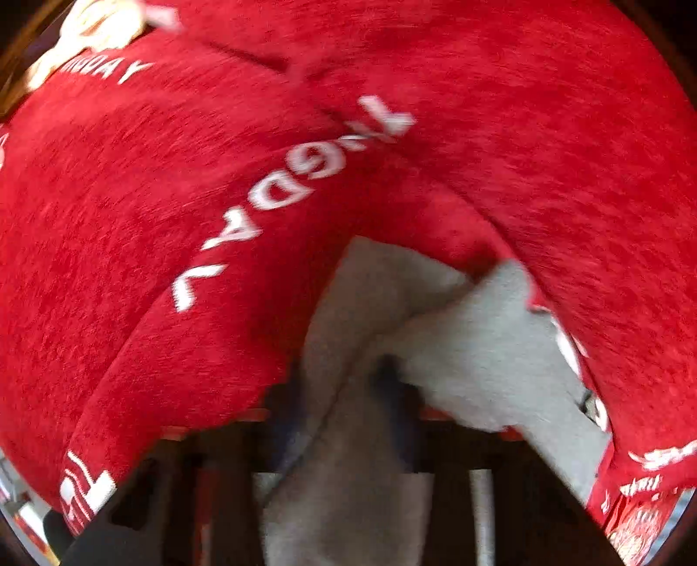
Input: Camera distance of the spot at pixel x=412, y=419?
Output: 79 millimetres.
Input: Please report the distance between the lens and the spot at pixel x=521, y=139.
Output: The spot at pixel x=521, y=139 sits about 89 millimetres away.
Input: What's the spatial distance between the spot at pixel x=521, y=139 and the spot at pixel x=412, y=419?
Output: I get 129 millimetres.
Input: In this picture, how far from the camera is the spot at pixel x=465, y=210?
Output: 144 millimetres or so.
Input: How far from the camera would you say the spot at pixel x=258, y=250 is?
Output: That's 126 millimetres.
